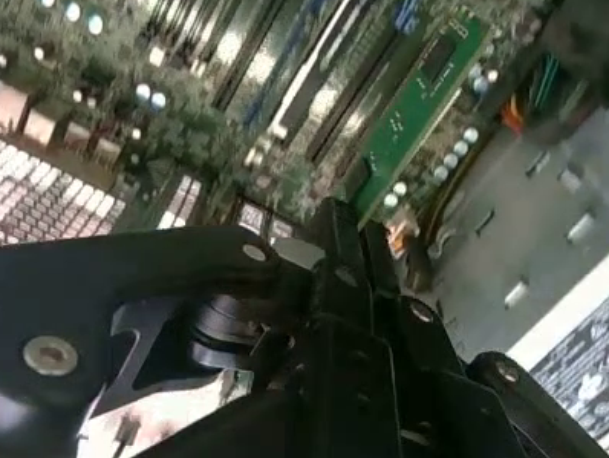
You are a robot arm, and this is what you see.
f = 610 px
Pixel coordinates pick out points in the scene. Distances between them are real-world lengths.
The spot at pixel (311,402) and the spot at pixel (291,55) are 10.8 in apart.
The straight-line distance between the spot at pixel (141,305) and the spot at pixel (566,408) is 8.8 in.
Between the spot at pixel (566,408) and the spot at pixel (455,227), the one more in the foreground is the spot at pixel (566,408).
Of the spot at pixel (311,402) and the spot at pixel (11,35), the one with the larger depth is the spot at pixel (11,35).
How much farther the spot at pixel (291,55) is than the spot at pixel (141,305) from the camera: 9.4 in.
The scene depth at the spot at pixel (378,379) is 3.5 in.
